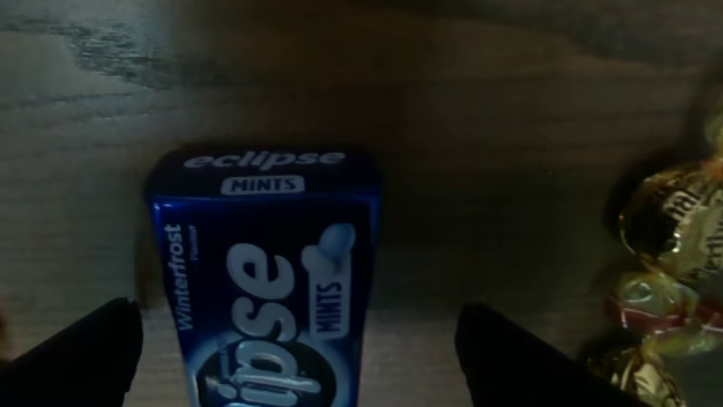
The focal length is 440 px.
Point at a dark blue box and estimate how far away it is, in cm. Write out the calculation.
Pixel: (266, 211)
Edge pixels: (164, 277), (370, 277)
Size in pixels = 370 - 164 = 206 px
Physical size ~ 3.5 cm
Distance from the camera = focal length * physical size / size in pixels = 440 * 3.5 / 206 = 7.5 cm
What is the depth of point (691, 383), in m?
0.119
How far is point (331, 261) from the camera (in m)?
0.073
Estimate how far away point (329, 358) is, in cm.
8.0
